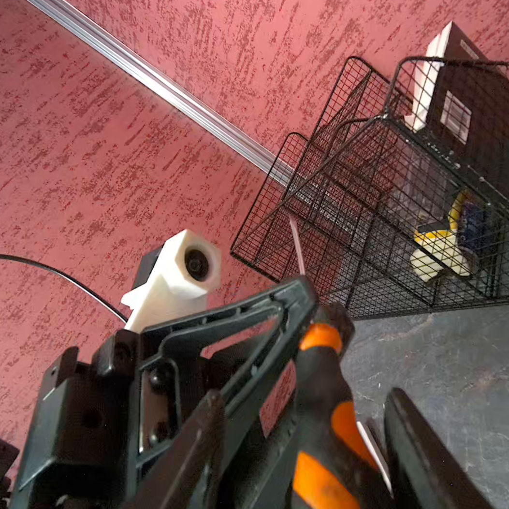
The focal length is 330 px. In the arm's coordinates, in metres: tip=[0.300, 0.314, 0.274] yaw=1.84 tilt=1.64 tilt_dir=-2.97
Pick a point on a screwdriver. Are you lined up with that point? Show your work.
Screwdriver: at (323, 442)
Going straight down, the gripper lands at: (306, 413)
Gap right in the picture: about 0.004 m
Gap up in the picture: about -0.009 m
Picture right, in the arm's axes = (cos(yaw), sin(yaw)) = (cos(1.84), sin(1.84)) = (-0.266, 0.964)
Picture up, in the arm's axes = (-sin(yaw), cos(yaw)) = (-0.964, -0.266)
Move = gap right * picture right + gap up * picture up = 0.004 * (-0.266, 0.964) + (-0.009) * (-0.964, -0.266) = (0.008, 0.006) m
Target = tip + move = (0.300, 0.314) + (0.008, 0.006) = (0.308, 0.320) m
Distance to move = sqrt(0.008^2 + 0.006^2) = 0.010 m
Lined up (within 0.02 m)? 0.010 < 0.02, so yes
